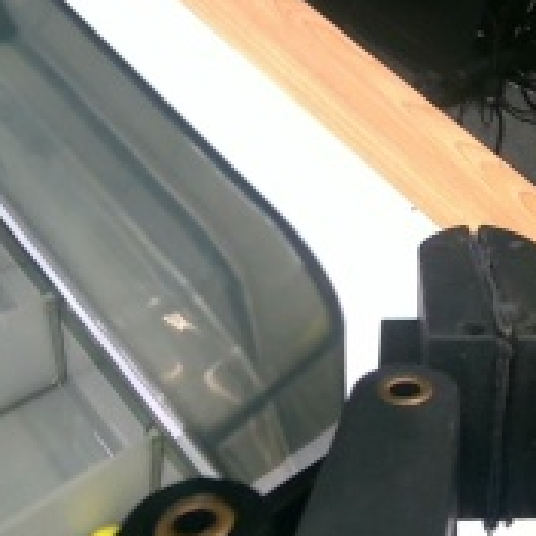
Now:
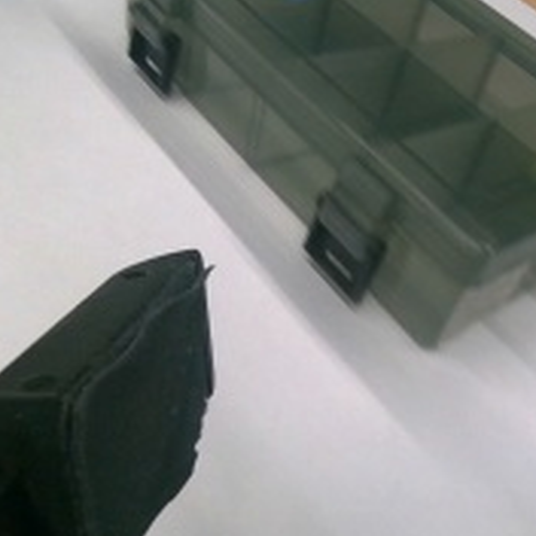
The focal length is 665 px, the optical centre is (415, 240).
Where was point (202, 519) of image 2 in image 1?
out of view
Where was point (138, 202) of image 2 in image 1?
out of view
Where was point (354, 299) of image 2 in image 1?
out of view
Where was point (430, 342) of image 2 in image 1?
out of view
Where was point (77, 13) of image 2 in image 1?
out of view
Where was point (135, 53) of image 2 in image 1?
out of view
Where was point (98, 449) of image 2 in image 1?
on the gripper
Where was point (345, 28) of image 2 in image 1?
out of view
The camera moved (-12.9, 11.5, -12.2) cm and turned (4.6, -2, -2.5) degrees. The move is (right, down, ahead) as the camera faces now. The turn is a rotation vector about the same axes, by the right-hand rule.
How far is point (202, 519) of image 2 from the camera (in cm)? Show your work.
In image 1: out of view, so can't triangulate
Depth ~ 14.6 cm
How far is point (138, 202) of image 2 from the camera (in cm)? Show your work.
In image 1: out of view, so can't triangulate
Depth ~ 21.0 cm
